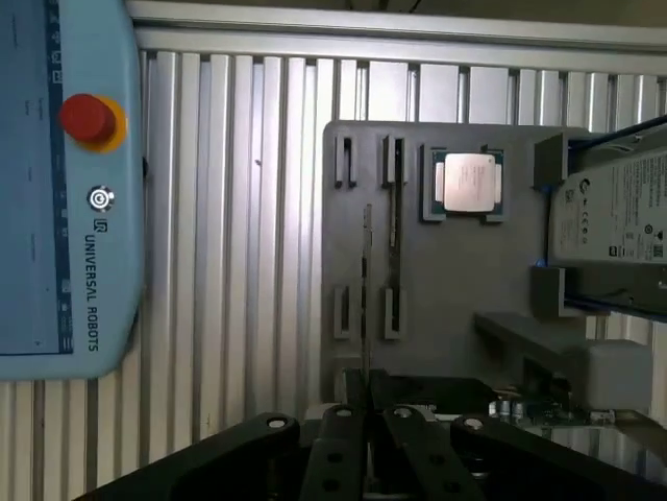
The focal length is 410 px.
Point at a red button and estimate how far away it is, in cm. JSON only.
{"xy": [87, 119], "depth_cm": 25.2}
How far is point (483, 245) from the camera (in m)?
0.31
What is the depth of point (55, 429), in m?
0.31
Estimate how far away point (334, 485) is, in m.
0.08
